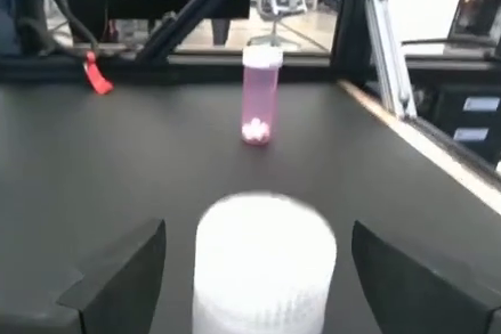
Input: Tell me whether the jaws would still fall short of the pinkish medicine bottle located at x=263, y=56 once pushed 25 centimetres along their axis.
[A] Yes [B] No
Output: B
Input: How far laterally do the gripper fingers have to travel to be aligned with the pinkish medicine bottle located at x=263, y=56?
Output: right 0.013 metres
